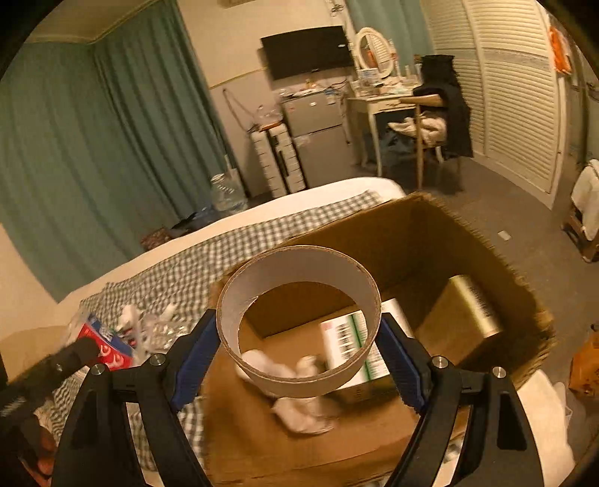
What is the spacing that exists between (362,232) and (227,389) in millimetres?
217

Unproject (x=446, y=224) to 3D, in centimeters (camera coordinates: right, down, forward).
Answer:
(16.2, -2.9, 21.6)

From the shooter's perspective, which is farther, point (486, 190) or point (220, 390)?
point (486, 190)

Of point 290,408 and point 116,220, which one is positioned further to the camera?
point 116,220

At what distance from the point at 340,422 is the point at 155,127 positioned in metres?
2.454

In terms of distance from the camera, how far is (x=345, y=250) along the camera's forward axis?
0.874 ft

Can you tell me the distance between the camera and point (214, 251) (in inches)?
20.89

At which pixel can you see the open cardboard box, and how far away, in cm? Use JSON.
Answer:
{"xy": [468, 232], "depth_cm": 18.4}

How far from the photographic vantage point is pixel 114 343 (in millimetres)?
327

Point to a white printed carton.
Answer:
(371, 360)

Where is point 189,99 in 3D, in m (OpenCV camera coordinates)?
(-0.994, -1.386, 1.596)

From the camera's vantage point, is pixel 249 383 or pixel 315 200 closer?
pixel 249 383

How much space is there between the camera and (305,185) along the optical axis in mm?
1892

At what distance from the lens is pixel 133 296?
513 mm

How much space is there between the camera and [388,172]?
186.2 centimetres

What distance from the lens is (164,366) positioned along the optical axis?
0.228 ft

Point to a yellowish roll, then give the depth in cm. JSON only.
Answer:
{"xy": [472, 304], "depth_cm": 16.2}

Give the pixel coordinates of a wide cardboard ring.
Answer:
(300, 262)

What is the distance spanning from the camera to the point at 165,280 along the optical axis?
0.513 metres

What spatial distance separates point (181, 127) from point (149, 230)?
40.44 inches

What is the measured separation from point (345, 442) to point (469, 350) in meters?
0.167
